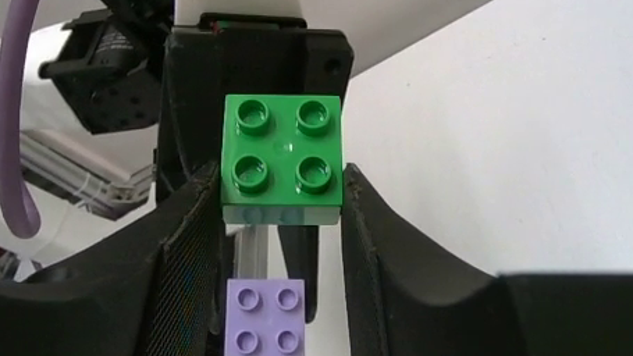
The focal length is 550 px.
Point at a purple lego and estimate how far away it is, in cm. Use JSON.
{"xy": [266, 319], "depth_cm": 21.5}
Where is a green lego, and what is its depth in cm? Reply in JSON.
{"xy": [284, 160], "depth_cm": 13.9}
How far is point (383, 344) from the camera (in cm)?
6.9
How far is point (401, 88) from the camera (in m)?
0.692
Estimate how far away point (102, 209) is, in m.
0.924
